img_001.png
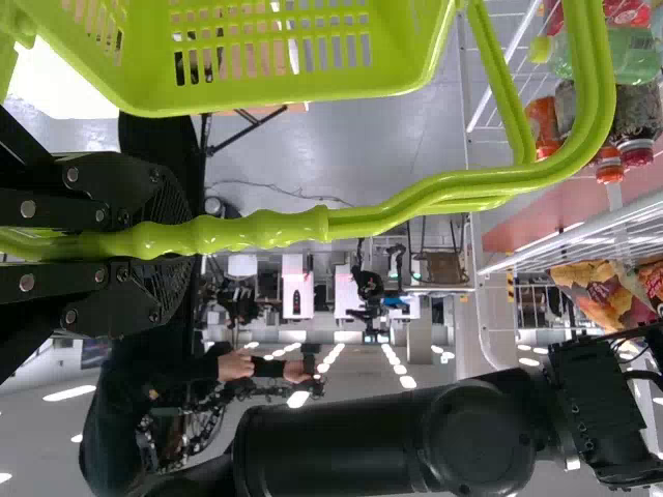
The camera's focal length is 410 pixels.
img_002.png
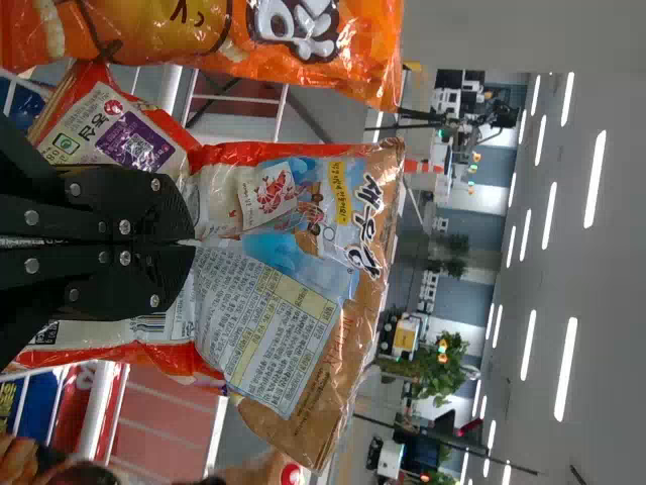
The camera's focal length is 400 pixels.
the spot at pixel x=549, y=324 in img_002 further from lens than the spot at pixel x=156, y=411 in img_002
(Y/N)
Y
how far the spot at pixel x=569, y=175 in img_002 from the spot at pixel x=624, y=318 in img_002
252.0 cm
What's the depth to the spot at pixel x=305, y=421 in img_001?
31.9 cm
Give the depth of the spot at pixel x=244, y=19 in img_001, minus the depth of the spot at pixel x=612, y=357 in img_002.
-333.1 cm
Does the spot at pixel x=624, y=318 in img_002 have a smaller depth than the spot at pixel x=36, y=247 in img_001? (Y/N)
N
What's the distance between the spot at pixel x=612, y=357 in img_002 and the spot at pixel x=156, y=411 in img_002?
448.4 cm
